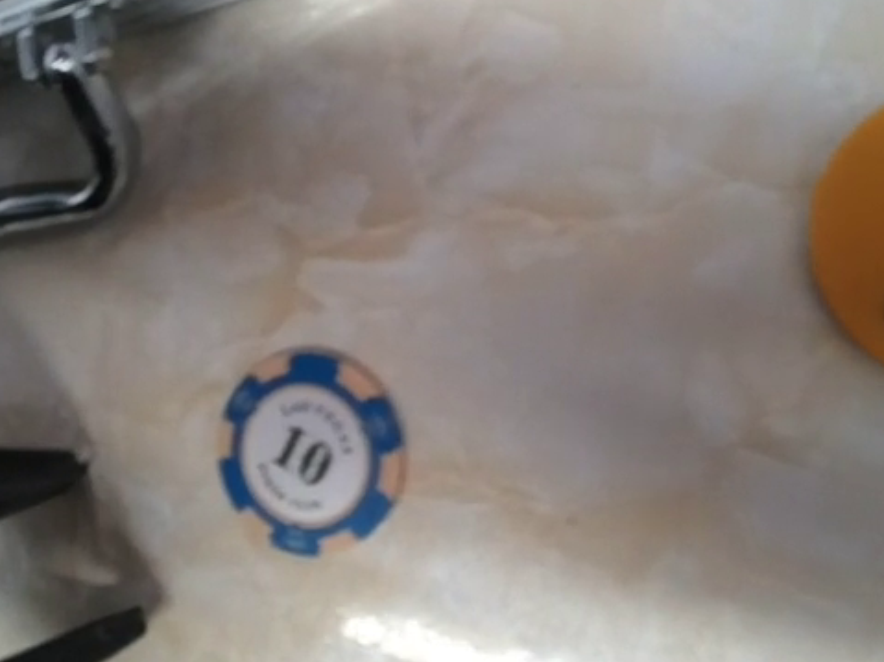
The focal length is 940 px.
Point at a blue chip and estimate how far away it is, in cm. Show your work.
Position in the image: (314, 465)
Edges: (244, 381), (382, 519)
Span in pixels = √((382 − 244)² + (519 − 381)²) = 195 px
Real span ≈ 4.0 cm
Depth = focal length × real span / span in pixels = 940 × 4.0 / 195 = 19.3 cm
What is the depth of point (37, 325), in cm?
20.9
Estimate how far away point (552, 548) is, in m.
0.165
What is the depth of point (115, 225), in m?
0.202
